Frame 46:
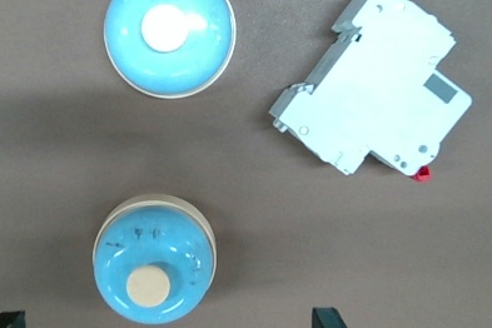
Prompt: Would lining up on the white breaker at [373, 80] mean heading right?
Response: yes

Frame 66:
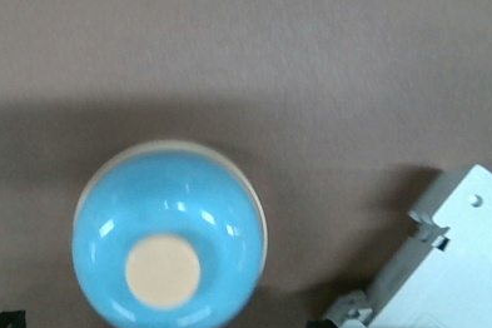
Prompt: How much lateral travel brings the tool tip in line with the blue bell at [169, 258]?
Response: right 0.2 cm

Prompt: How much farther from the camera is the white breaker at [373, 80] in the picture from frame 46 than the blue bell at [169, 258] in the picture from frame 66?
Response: 8.2 cm

